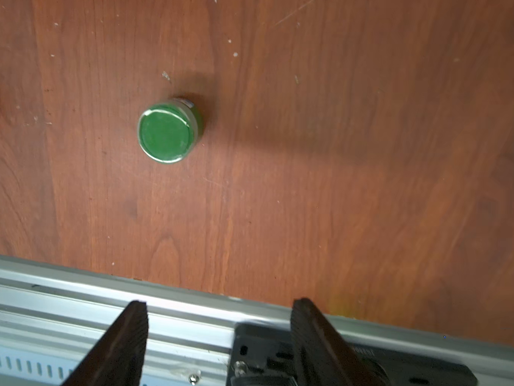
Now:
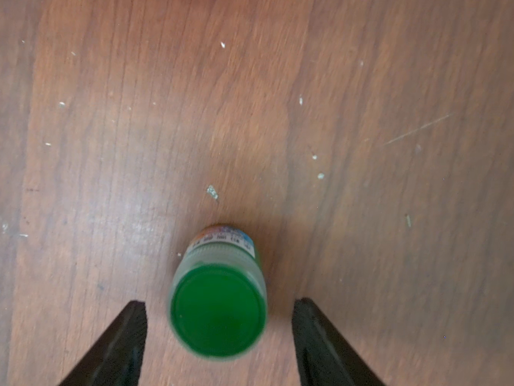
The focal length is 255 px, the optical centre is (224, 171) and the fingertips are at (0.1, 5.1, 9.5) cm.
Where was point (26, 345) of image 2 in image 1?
[64, 198]
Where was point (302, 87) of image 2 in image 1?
out of view
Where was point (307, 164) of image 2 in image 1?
[225, 46]
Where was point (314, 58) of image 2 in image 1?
out of view
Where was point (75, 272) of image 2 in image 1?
[86, 144]
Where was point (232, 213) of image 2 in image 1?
[181, 89]
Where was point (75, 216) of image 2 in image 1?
[80, 105]
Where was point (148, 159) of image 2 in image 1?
[120, 57]
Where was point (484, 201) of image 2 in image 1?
[346, 58]
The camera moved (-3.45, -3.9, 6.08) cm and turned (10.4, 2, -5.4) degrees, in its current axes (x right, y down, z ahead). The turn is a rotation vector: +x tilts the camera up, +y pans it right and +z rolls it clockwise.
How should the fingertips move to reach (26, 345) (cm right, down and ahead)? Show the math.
Match in image 1: (64, 198)
Lens distortion: small
Corrected for the turn = (64, 198) rotated by (-10.4, -2, 5.4) degrees = (42, 231)
Parallax in y = 231 - 345 = -114 px
Pixels from centre = 231 - 171 = 60 px
Depth = (focal length · move down - pixels from centre · move ahead) / parallax = (255 · (-3.9) - 60 · 6.08) / (-114) = (-994.5 - 364.8) / (-114) = -1359.3 / (-114) = 11.9 cm
Right of the camera ≈ -9.2 cm
Down from the camera ≈ 7.6 cm
From the fingertips = (right, down, depth) - fingertips = (-9.2, 7.6, 11.9) - (0.1, 5.1, 9.5) = (-9.3, 2.5, 2.4) cm
Between the fingers? no
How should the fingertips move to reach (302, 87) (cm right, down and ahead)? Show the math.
Match in image 1: out of view, so can't triangulate
Estimated depth ≈ 10.3 cm
Right of the camera ≈ 3.1 cm
Down from the camera ≈ -3.1 cm
From the fingertips = (right, down, depth) - fingertips = (3.1, -3.1, 10.3) - (0.1, 5.1, 9.5) = (3.0, -8.2, 0.8) cm
Between the fingers? no
